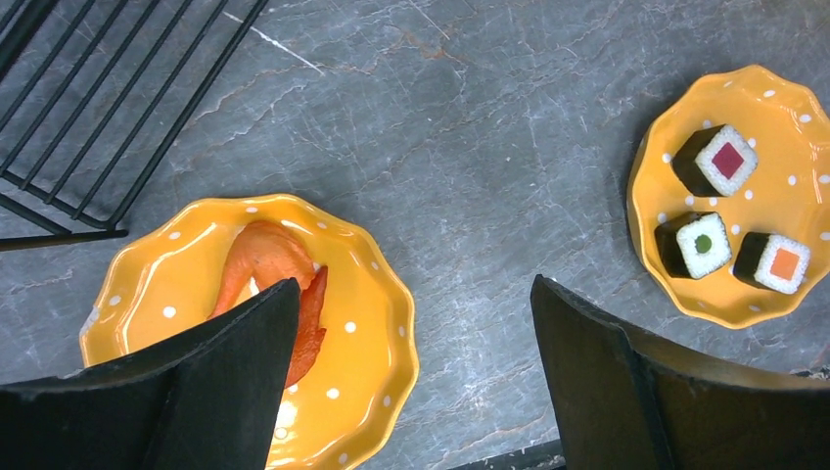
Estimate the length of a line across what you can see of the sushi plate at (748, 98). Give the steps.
Real size ≈ 19.1 cm
Edges: (728, 72), (728, 327)
Size in pixels = 327 - 72 = 255 px
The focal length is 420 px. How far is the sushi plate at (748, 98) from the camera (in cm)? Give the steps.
Distance = focal length × real size / size in pixels = 420 × 19.1 / 255 = 31.5 cm
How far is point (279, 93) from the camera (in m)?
0.270
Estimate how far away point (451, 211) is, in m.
0.297
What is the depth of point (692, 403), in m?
0.063
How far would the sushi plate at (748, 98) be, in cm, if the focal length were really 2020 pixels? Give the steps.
Distance = focal length × real size / size in pixels = 2020 × 19.1 / 255 = 151.3 cm
